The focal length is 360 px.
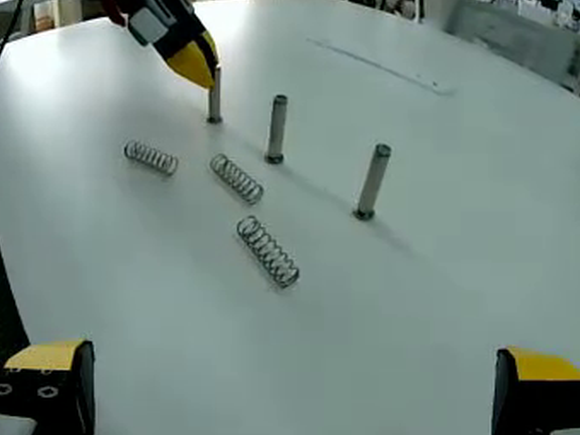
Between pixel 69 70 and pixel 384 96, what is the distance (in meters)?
0.46

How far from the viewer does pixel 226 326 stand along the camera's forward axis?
0.619 ft

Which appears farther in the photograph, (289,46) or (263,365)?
(289,46)

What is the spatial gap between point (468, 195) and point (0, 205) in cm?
40.4

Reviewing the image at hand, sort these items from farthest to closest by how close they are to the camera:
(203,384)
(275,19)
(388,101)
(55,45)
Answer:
1. (275,19)
2. (55,45)
3. (388,101)
4. (203,384)

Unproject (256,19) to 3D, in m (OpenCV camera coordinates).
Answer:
(-0.074, -0.439, 0.720)

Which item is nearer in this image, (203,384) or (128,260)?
(203,384)

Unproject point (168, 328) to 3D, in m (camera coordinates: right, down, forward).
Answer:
(-0.065, 0.061, 0.181)

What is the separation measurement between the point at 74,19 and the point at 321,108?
3355mm

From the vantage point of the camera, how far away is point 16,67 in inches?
17.14

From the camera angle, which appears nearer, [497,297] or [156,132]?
[497,297]

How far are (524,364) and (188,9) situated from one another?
355mm

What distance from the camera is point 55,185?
0.25m

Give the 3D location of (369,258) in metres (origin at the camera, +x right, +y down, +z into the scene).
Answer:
(0.053, 0.028, 0.238)

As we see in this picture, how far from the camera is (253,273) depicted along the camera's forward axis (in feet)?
0.71

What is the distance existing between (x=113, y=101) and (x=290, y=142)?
0.21 m

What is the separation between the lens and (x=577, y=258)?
0.835 feet

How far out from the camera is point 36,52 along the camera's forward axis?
491 millimetres

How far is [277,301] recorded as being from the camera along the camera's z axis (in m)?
0.20

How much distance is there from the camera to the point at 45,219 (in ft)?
0.73

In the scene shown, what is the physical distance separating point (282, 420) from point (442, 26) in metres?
1.25

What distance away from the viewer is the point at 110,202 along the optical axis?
245 mm

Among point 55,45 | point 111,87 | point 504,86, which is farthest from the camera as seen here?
point 504,86
